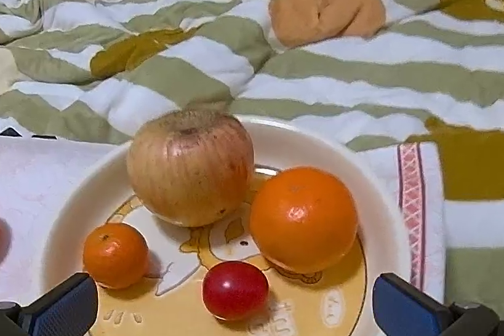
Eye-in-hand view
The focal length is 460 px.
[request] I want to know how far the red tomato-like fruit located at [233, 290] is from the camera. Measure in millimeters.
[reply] About 218 mm
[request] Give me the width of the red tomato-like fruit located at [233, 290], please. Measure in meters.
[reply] About 0.033 m
